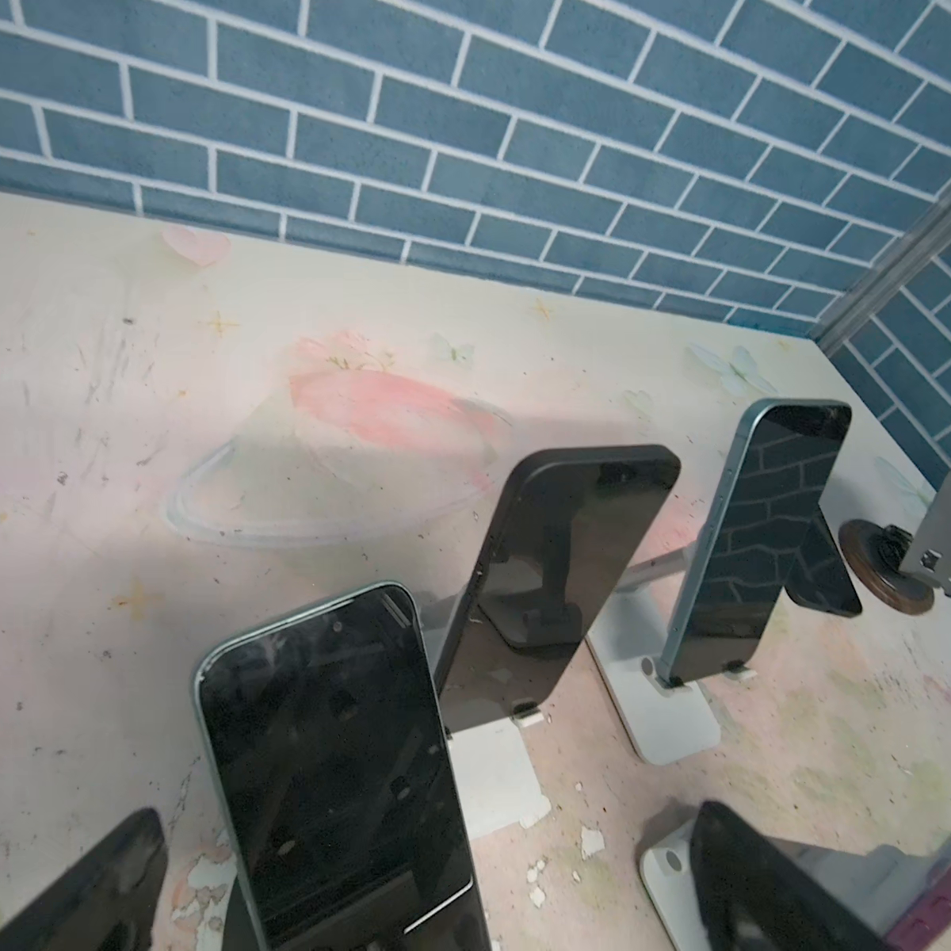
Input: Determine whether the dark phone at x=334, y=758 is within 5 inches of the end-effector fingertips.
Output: yes
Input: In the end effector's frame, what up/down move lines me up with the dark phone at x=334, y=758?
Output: down by 1.6 inches
